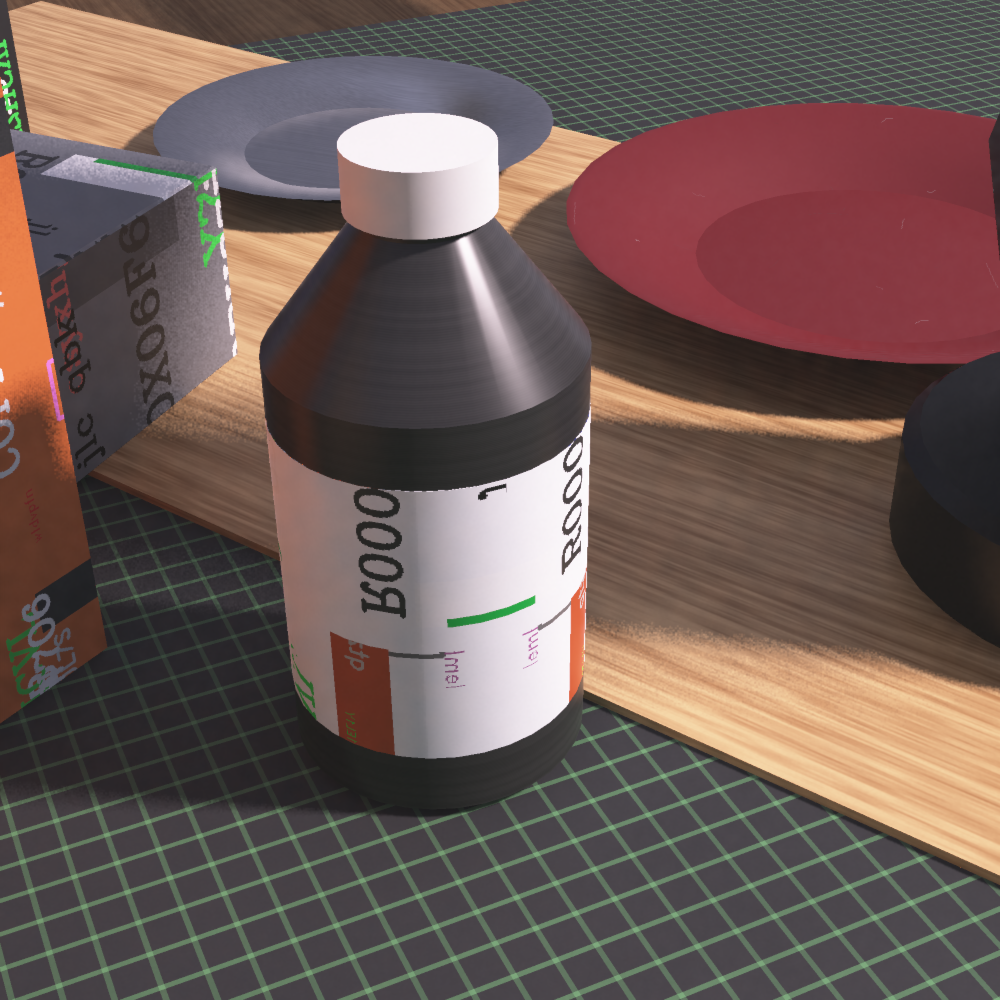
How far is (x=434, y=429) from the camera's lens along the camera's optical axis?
295 millimetres

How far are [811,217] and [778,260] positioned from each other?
4.1 cm

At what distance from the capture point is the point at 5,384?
0.344m

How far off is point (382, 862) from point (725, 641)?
0.107 meters

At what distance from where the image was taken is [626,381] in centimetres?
50.3

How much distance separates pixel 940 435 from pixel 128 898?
22.7 centimetres

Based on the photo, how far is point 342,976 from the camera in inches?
12.37

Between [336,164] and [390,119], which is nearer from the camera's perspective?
[390,119]

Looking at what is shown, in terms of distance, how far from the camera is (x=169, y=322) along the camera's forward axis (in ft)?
1.576

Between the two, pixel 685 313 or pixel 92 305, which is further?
pixel 685 313

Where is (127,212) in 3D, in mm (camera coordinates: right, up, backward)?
(-106, 82, -455)

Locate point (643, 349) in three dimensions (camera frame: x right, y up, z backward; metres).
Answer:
(0.047, 0.049, -0.521)

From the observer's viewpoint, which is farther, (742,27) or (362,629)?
(742,27)

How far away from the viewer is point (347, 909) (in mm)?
328

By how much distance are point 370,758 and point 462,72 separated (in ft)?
1.425

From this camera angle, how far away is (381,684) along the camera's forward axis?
331 mm

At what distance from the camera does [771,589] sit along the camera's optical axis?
41.3 centimetres
